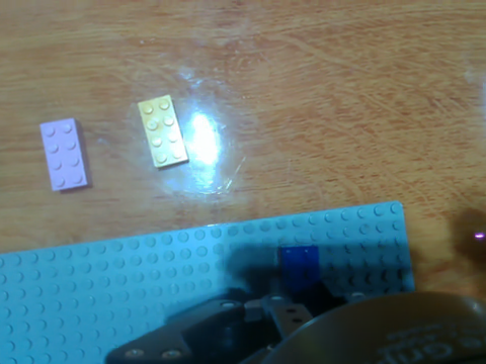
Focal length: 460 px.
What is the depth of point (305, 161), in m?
0.226
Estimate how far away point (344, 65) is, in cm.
22.8
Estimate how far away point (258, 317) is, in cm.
13.5
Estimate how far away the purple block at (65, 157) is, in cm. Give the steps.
Real span ≈ 3.2 cm
Edges: (58, 120), (71, 188)
Span in the image = √((71 − 58)² + (188 − 120)²) = 69 px
Distance = focal length × real span / span in the image = 460 × 3.2 / 69 = 21.3 cm
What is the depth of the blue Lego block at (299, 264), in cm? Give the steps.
Real span ≈ 1.9 cm
Edges: (298, 246), (302, 289)
Span in the image = √((302 − 298)² + (289 − 246)²) = 43 px
Distance = focal length × real span / span in the image = 460 × 1.9 / 43 = 20.3 cm
